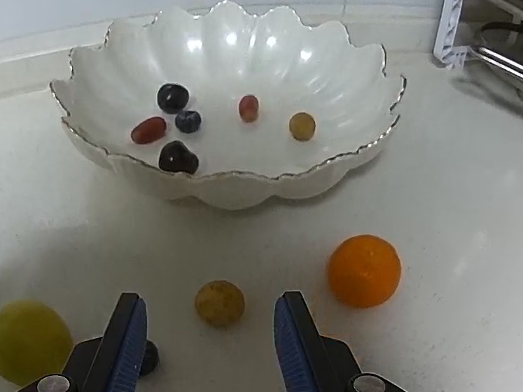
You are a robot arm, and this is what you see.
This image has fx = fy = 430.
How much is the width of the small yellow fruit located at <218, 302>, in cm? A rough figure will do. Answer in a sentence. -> Side to side, the width of the small yellow fruit located at <218, 302> is about 3 cm.
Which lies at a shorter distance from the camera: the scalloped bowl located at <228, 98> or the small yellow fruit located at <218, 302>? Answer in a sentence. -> Between the scalloped bowl located at <228, 98> and the small yellow fruit located at <218, 302>, the one that comes first in depth is the small yellow fruit.
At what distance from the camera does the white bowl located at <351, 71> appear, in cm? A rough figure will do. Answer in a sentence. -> The white bowl located at <351, 71> sits 37 cm from the camera.
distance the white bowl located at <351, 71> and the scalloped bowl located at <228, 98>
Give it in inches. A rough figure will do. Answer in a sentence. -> From the white bowl located at <351, 71> to the scalloped bowl located at <228, 98> it is 5 in.
